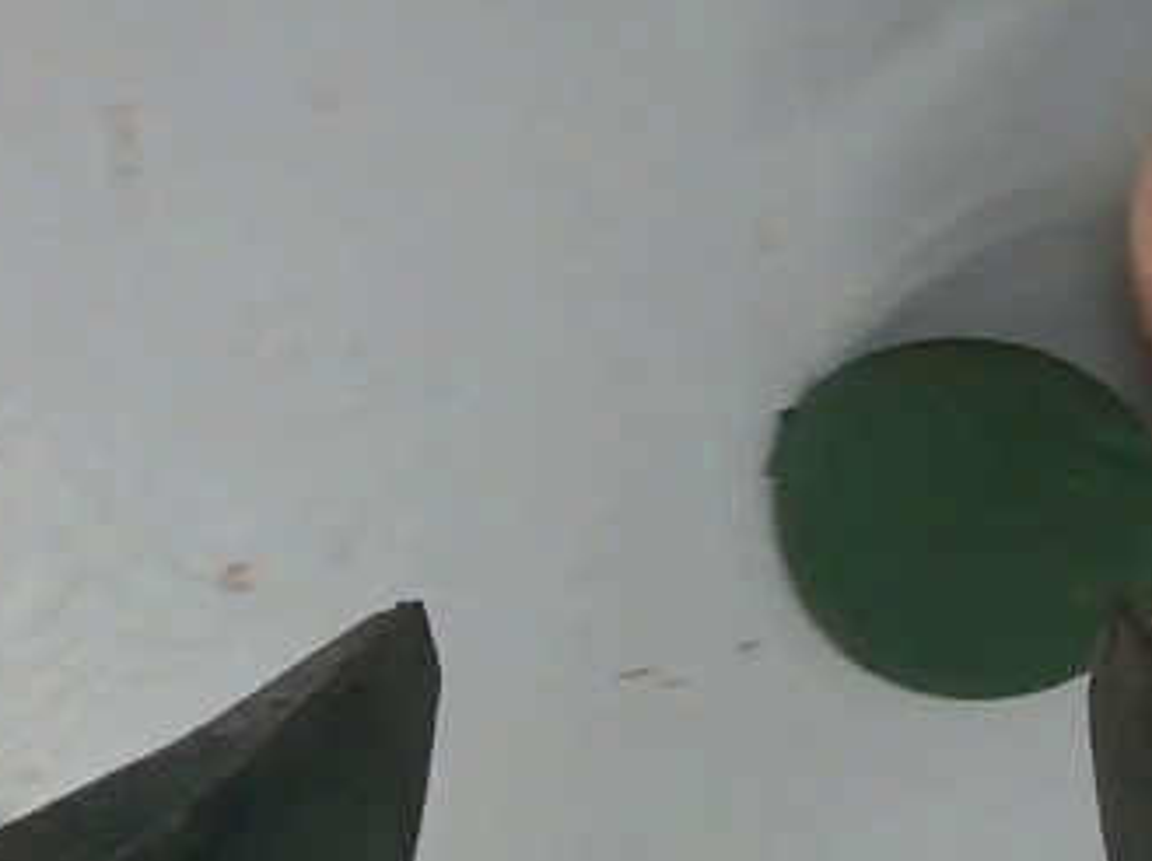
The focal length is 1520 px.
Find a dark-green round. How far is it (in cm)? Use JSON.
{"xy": [971, 484], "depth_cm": 18.8}
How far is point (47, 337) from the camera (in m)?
0.194
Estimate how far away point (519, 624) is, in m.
0.211
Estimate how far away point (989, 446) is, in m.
0.187
